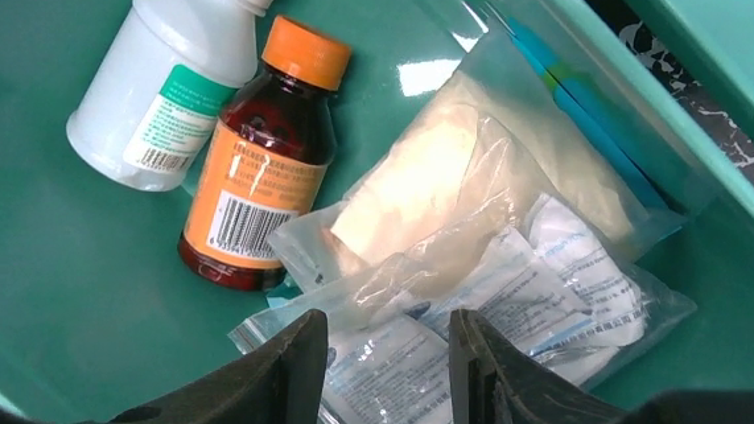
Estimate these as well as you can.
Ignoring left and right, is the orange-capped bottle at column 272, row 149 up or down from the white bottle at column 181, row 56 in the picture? down
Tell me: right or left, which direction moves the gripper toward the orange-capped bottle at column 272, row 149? left
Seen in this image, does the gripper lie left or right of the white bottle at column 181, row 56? right
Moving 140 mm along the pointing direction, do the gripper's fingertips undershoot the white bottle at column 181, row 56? no
